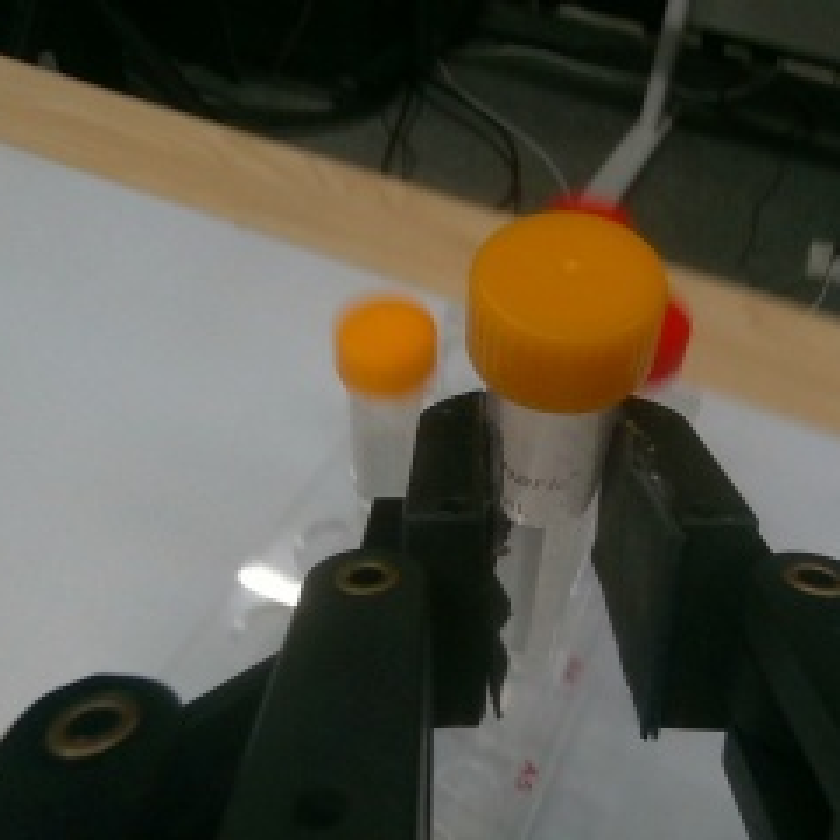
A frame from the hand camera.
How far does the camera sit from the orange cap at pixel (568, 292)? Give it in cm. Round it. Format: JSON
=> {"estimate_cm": 6}
